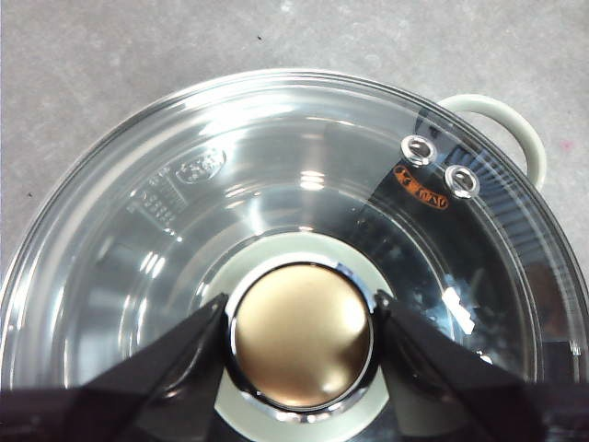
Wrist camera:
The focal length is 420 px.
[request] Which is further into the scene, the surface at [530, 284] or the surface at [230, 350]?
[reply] surface at [530, 284]
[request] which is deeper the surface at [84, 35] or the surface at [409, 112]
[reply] surface at [84, 35]
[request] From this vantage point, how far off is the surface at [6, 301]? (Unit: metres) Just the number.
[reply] 0.170
